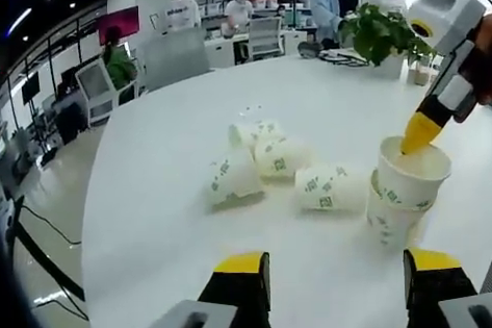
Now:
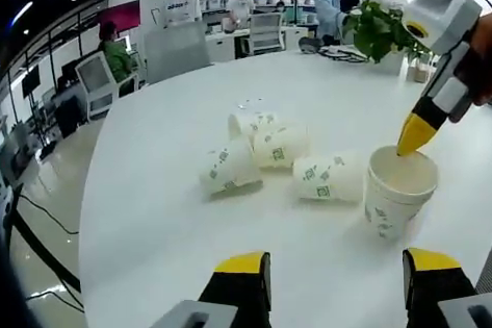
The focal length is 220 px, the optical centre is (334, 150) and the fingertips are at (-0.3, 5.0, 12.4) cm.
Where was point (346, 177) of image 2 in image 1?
[348, 187]
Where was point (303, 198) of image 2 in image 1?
[305, 208]
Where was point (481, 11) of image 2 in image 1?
[484, 11]
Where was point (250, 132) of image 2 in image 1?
[250, 142]
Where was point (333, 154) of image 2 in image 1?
[335, 164]
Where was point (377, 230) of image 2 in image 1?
[378, 238]
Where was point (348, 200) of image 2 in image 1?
[351, 210]
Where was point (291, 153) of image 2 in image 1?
[293, 164]
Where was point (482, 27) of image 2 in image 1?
[486, 26]
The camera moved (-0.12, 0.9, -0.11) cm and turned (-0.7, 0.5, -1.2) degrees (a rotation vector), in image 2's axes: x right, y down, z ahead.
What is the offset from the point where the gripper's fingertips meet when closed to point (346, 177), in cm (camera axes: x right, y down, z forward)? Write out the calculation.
Same point in image 1: (348, 187)
Lens distortion: small
Without the rotation = (348, 187) rotated by (0.7, -0.5, 1.2) degrees = (345, 184)
Disparity in y = 184 - 177 = 7 px, too small to triangulate
Depth ~ 25.8 cm
Right of the camera = (x - centre x) * depth / focal length = (346 - 334) * 25.8 / 220 = 1.4 cm
Down from the camera = (y - centre y) * depth / focal length = (177 - 150) * 25.8 / 220 = 3.2 cm
From the fingertips = (right, down, depth) - fingertips = (1.4, 3.2, 25.8) - (-0.3, 5.0, 12.4) = (1.7, -1.8, 13.4) cm
Would the fingertips close on that exact spot? no
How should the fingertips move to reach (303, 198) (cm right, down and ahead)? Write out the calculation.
Same point in image 1: (305, 208)
Lens distortion: small
Without the rotation = (305, 208) rotated by (0.7, -0.5, 1.2) degrees = (302, 205)
Disparity in y = 205 - 198 = 7 px, too small to triangulate
Depth ~ 27.9 cm
Right of the camera ~ -4.1 cm
Down from the camera ~ 6.2 cm
From the fingertips = (right, down, depth) - fingertips = (-4.1, 6.2, 27.9) - (-0.3, 5.0, 12.4) = (-3.8, 1.2, 15.5) cm
Would the fingertips close on that exact spot? no
